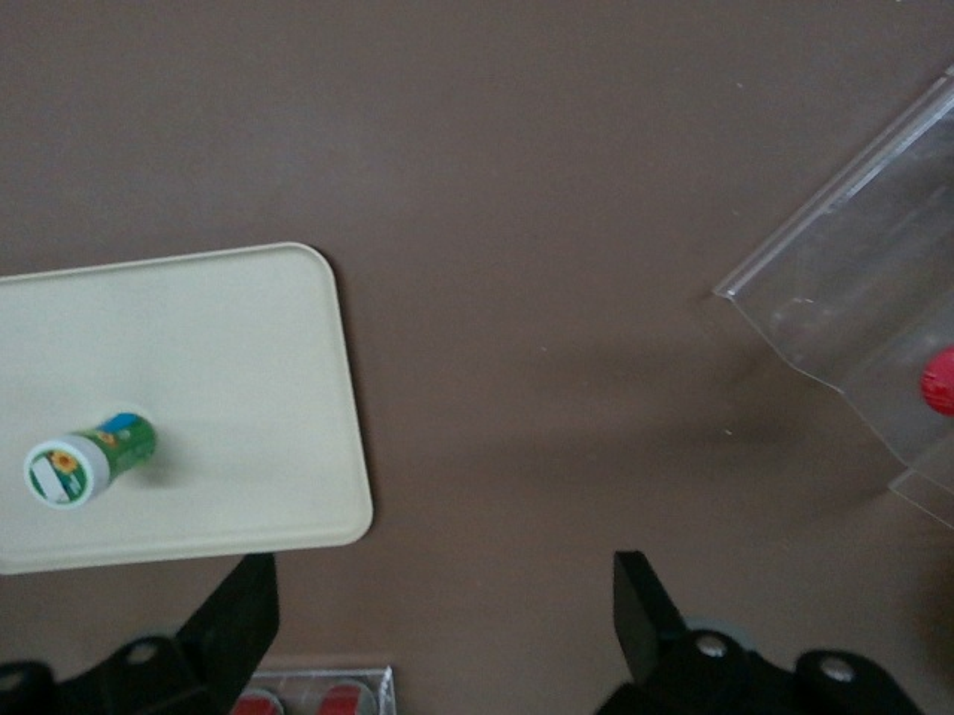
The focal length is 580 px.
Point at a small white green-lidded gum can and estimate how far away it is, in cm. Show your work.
Pixel: (70, 468)
Edges: (80, 431), (103, 491)
Span in the image = sqrt((103 - 80)^2 + (491 - 431)^2) = 64 px
Actual span ≈ 5.1 cm
Distance = focal length * actual span / span in the image = 580 * 5.1 / 64 = 46.2 cm
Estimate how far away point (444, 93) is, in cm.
44.3
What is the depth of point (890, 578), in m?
0.511
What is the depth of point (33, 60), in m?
0.449
